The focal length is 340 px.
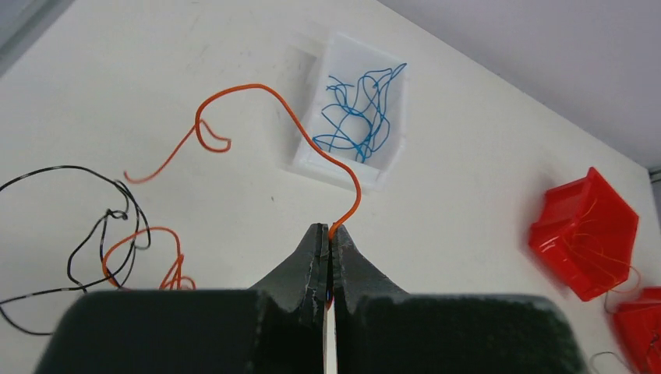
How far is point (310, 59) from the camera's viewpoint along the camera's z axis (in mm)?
499

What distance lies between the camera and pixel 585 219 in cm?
59.7

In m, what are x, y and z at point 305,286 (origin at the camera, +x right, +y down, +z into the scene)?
(-0.007, 0.023, 0.079)

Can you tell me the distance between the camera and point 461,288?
459 mm

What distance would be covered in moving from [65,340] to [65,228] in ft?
1.19

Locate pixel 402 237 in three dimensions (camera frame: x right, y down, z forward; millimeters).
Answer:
(90, 63, 452)

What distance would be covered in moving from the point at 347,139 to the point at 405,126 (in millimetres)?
89

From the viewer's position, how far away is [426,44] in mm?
619

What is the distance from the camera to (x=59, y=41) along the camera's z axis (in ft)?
1.22

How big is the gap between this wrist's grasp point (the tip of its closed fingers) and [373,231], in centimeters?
29.6

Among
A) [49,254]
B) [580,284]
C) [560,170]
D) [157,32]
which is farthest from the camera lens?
[560,170]

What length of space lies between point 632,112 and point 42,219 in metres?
1.00

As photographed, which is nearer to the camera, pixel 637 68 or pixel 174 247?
pixel 174 247

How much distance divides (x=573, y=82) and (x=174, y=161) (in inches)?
29.52

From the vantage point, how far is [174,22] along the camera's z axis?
17.09 inches

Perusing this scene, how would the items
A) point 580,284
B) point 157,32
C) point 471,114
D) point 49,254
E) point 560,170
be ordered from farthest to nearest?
point 560,170 → point 471,114 → point 580,284 → point 157,32 → point 49,254

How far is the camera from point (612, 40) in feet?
1.93

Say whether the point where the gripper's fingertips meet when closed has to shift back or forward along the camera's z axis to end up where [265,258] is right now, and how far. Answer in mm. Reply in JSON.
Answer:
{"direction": "forward", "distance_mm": 224}

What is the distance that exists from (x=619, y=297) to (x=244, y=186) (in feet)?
2.16

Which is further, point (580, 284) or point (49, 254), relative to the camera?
point (580, 284)

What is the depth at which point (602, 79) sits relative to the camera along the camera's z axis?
25.84 inches

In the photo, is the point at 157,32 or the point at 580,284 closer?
the point at 157,32

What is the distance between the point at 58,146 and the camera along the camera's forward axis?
1.095 feet

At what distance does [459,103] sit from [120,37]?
517mm

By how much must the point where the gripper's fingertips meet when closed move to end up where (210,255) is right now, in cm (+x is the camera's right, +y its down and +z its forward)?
(-13.0, 5.1, 20.4)

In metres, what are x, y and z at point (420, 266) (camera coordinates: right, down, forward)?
(0.112, 0.102, 0.447)

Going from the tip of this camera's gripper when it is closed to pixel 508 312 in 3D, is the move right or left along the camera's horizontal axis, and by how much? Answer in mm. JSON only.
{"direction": "right", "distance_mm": 18}
